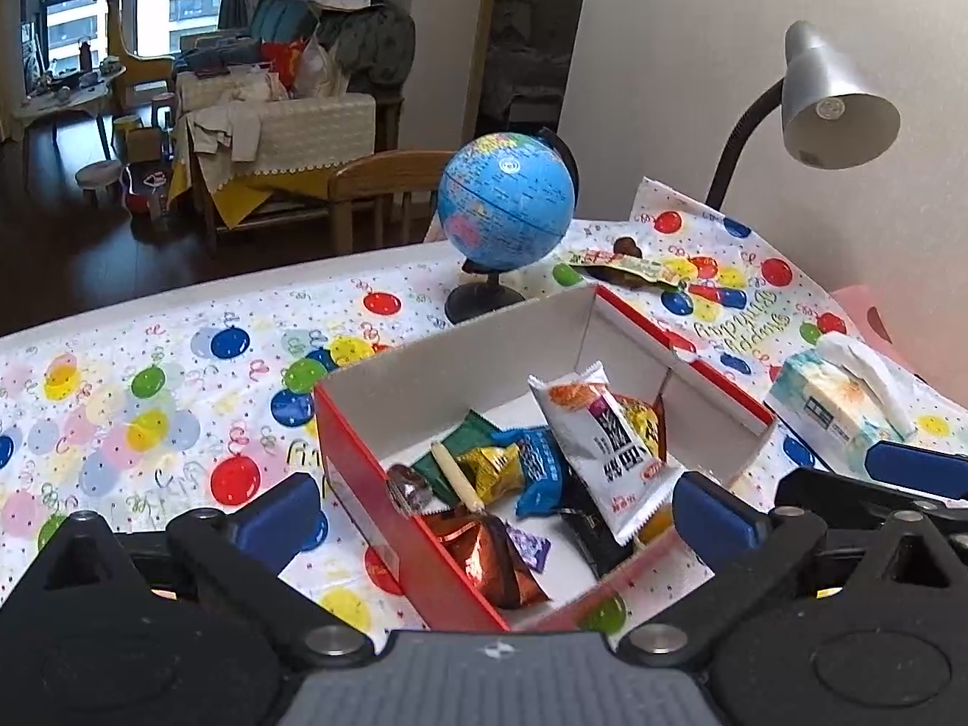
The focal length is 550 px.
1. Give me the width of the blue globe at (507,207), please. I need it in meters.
0.134m
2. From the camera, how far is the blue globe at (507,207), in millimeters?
485mm
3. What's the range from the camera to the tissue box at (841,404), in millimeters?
469mm
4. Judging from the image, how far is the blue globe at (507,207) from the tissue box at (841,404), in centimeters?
37.9cm
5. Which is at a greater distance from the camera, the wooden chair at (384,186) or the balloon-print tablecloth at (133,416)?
The wooden chair
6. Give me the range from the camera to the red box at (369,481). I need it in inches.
12.6in
